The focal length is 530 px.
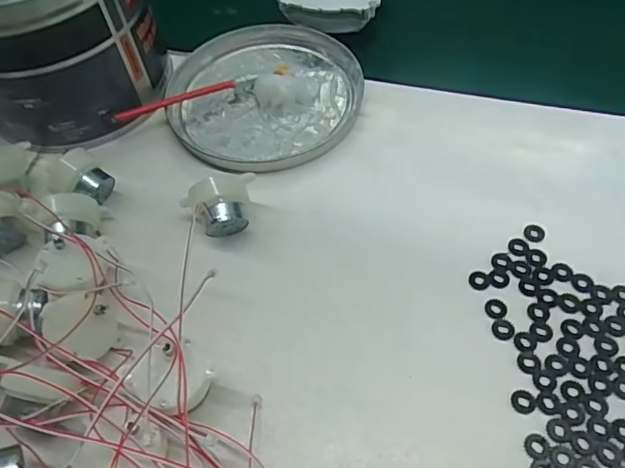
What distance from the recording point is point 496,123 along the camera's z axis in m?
0.331

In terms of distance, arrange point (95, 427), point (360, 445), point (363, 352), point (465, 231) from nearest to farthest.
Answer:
point (95, 427)
point (360, 445)
point (363, 352)
point (465, 231)

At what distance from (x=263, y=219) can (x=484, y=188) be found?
13.0 centimetres

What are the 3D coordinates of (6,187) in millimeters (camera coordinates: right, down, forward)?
(-183, -28, 316)

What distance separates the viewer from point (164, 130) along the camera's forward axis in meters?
0.351

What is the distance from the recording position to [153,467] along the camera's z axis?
0.207 meters

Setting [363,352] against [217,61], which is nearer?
[363,352]

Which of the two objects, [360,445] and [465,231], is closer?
[360,445]

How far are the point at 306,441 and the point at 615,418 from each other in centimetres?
13.6

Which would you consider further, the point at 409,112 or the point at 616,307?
the point at 409,112

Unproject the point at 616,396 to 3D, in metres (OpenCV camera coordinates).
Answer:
(0.136, 0.073, 0.236)

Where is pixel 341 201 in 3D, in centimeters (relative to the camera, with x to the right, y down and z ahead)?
(1.7, -1.9, 30.9)

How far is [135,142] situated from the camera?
0.350m

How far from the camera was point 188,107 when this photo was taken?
361mm

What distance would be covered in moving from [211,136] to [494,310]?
206 mm

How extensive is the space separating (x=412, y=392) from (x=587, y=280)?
109mm

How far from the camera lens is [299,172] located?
31.8 cm

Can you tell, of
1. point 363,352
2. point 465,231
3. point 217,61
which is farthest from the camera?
point 217,61

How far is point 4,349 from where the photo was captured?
0.844 feet

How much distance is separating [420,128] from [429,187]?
0.149 feet

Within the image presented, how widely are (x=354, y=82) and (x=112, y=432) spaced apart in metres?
0.257

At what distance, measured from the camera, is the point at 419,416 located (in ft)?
0.782

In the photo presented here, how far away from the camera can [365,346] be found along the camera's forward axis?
0.260 m
